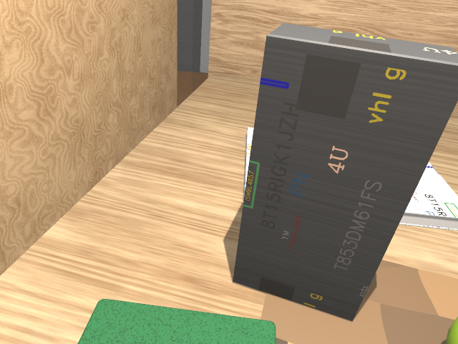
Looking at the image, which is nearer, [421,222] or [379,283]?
[379,283]

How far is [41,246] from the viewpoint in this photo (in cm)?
26.2

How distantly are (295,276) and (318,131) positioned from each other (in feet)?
0.348

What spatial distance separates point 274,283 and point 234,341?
61mm

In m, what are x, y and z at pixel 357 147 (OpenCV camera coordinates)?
(0.064, -0.012, 0.167)

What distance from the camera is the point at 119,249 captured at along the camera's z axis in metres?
0.266

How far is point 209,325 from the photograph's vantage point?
7.45 inches

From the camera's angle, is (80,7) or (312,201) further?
(80,7)

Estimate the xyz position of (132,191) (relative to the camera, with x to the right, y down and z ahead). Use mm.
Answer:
(-94, 19, 330)

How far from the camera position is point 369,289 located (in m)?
0.253

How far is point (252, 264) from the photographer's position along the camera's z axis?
0.232 m

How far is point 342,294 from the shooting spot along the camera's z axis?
219mm

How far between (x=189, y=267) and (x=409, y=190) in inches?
6.39

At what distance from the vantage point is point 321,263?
21.1cm

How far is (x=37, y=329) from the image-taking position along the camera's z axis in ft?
0.680

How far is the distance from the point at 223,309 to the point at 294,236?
0.239 ft

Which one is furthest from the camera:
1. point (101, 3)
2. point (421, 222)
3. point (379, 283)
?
point (101, 3)
